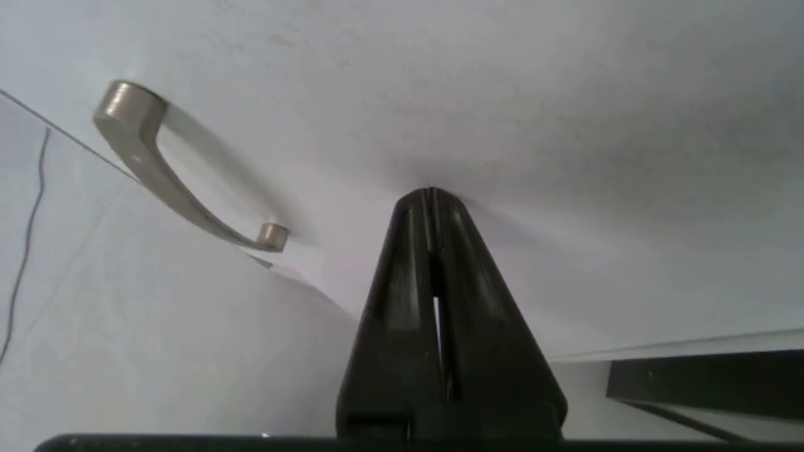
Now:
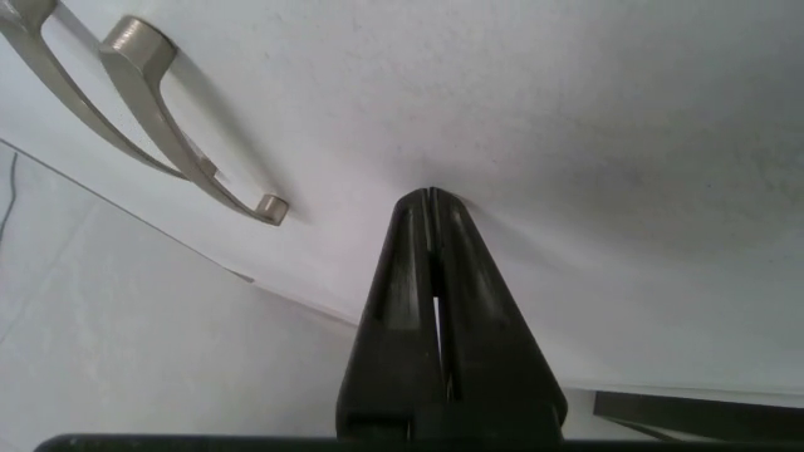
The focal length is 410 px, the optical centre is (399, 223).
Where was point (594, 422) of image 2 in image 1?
[605, 402]
